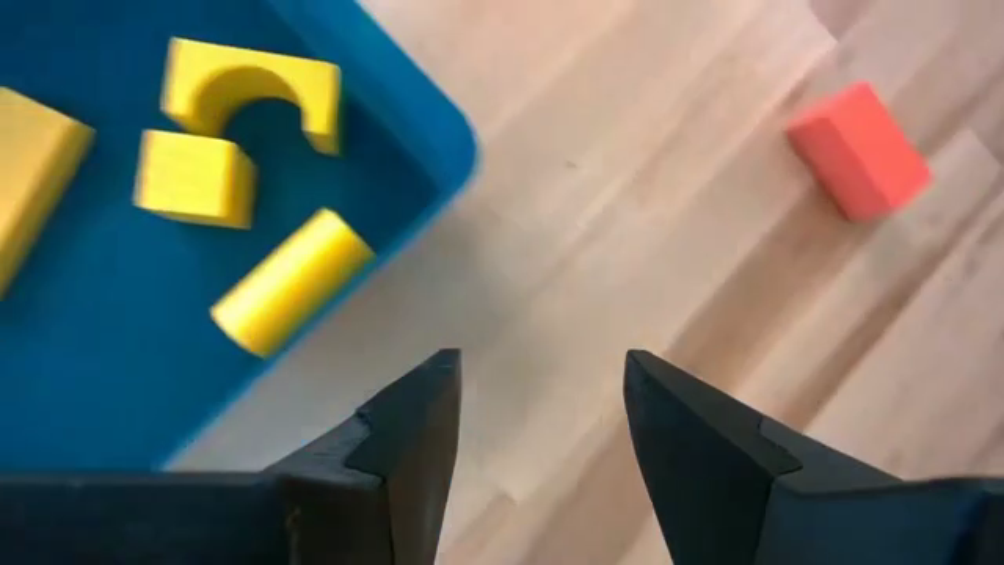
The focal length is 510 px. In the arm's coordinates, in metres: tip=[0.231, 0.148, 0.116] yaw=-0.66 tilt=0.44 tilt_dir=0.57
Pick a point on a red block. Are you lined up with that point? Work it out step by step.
Red block: pixel (857, 149)
Going straight down, the gripper lands at: (484, 346)
Offset right in the image: about 0.180 m
Offset up in the image: about 0.094 m
Image right, in the arm's axes = (cos(yaw), sin(yaw)) = (cos(-0.66), sin(-0.66)) = (0.790, -0.613)
Image up, in the arm's axes = (-sin(yaw), cos(yaw)) = (0.613, 0.790)
Move = offset right * image right + offset up * image up = 0.180 * (0.790, -0.613) + 0.094 * (0.613, 0.790) = (0.200, -0.036) m
Goal = tip + move = (0.231, 0.148) + (0.200, -0.036) = (0.431, 0.112) m
Length of the move = sqrt(0.200^2 + (-0.036)^2) = 0.203 m
Lined up (within 0.02 m)? 0.203 >= 0.02, so no
